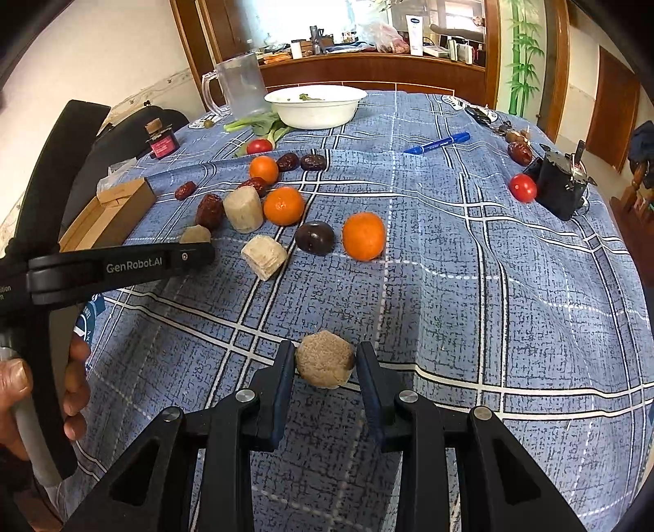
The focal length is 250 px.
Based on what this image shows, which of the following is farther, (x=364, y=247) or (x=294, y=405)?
(x=364, y=247)

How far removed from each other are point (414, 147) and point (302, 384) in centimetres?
28.5

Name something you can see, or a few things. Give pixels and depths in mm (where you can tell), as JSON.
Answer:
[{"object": "blue pen", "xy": [437, 143], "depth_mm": 256}, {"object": "black box", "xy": [558, 188]}, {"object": "round beige chunk", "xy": [325, 364], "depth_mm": 112}]

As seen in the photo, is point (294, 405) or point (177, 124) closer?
point (294, 405)

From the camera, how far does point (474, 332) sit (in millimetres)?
129

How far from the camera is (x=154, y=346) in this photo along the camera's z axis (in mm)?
155

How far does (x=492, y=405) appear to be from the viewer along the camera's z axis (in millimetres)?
102

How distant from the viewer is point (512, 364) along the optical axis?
11.2 centimetres

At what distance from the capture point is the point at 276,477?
0.324 ft

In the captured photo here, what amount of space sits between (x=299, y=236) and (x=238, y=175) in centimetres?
16.3

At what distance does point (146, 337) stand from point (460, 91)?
99.4 cm

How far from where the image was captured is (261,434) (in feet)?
0.215

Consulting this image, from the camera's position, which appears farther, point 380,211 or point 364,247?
point 380,211

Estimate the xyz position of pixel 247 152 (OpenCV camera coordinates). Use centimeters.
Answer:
(-9.6, -16.5, 28.0)

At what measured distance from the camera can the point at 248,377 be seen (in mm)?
135

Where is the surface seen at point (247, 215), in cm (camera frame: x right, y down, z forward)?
(-6.2, -5.4, 19.3)

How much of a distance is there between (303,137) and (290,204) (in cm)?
18.7

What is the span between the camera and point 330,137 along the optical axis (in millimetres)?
300
